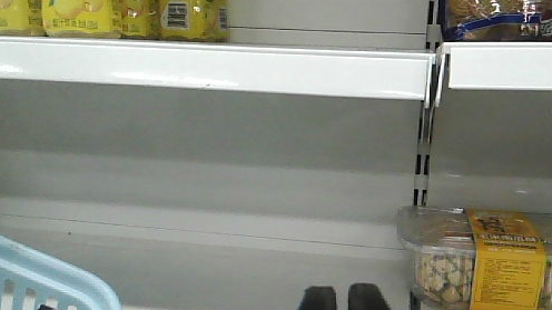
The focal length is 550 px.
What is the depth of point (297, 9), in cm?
72.2
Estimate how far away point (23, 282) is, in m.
0.406
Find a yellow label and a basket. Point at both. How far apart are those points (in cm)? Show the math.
Yellow label: pixel (509, 276), depth: about 60.3 cm
Basket: pixel (23, 279), depth: about 40.5 cm
Difference in the image plane: about 41.6 cm
Depth difference = 60.3 - 40.5 = 19.8 cm
Straight-line distance = sqrt(difference in the image plane^2 + depth difference^2) = sqrt(41.6^2 + 19.8^2) = 46.1 cm
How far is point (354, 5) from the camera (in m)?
0.711
